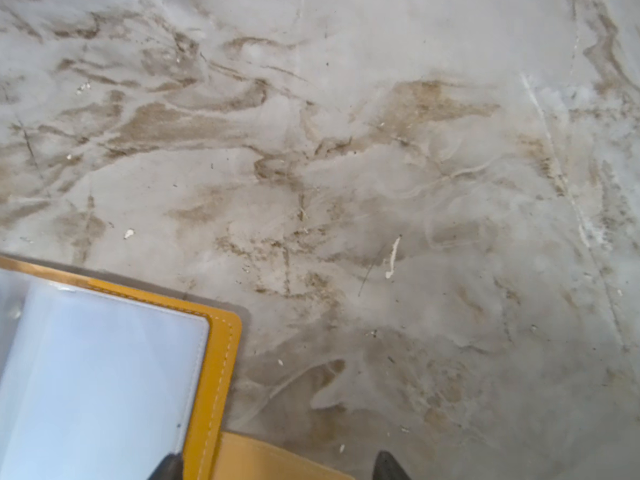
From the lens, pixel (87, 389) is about 4.4 inches away.
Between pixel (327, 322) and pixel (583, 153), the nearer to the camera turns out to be pixel (327, 322).
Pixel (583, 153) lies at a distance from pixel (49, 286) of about 9.8 inches.
